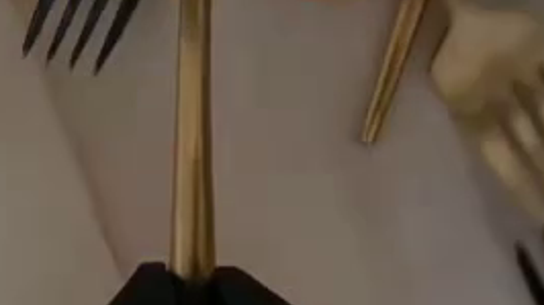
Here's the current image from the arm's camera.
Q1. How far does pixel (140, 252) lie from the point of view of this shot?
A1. It's roughly 180 mm from the lens.

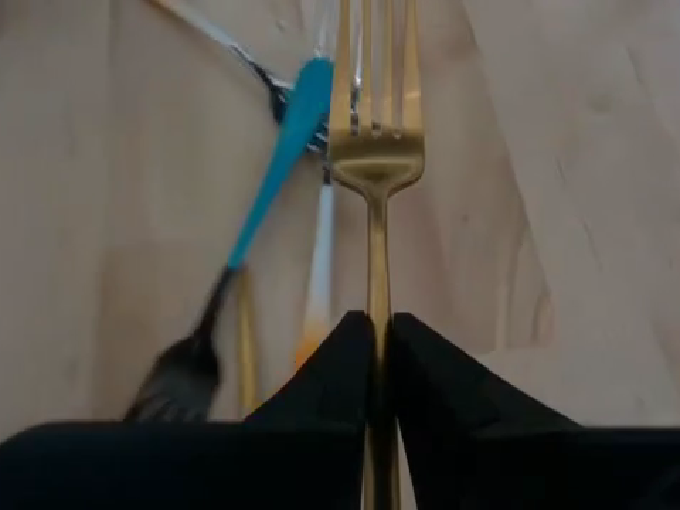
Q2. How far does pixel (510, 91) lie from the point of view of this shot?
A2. It's roughly 237 mm from the lens.

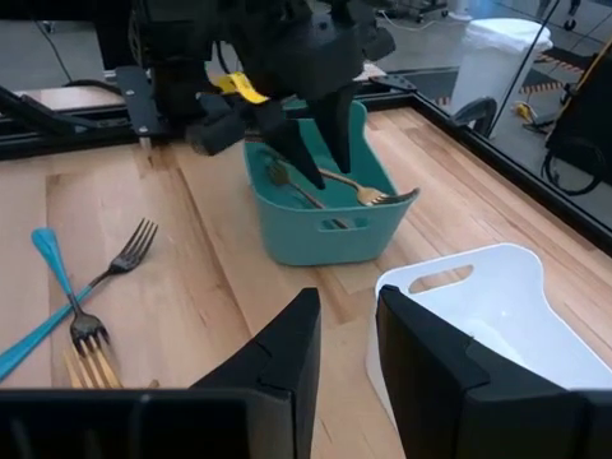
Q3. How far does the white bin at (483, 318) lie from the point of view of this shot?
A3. It's roughly 347 mm from the lens.

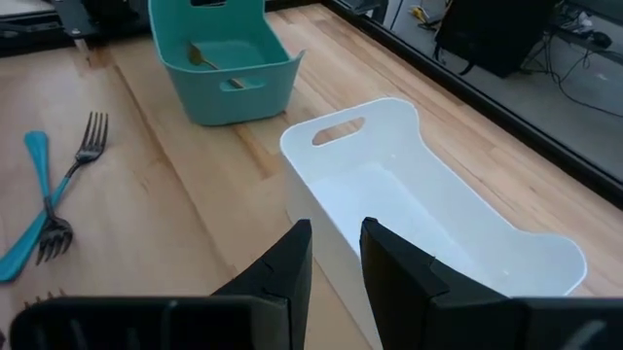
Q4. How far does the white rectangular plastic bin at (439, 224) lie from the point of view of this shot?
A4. It's roughly 301 mm from the lens.

